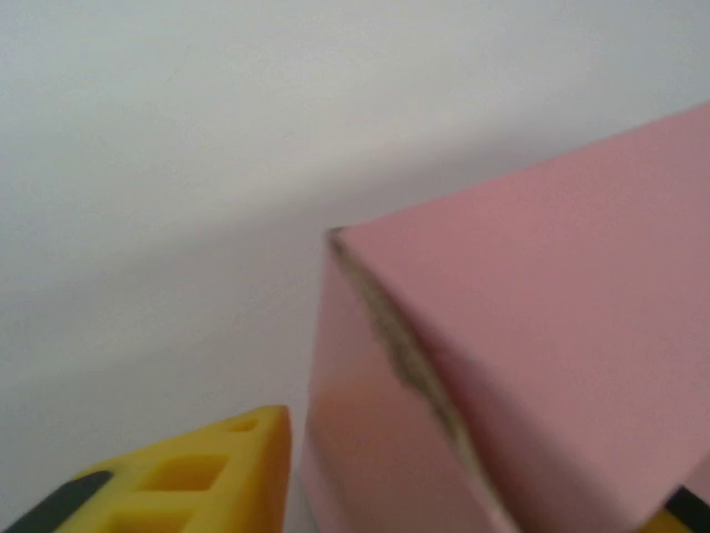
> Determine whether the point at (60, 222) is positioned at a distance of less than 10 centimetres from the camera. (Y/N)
N
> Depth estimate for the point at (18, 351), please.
12.7 centimetres
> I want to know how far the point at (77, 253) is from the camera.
14.5 centimetres
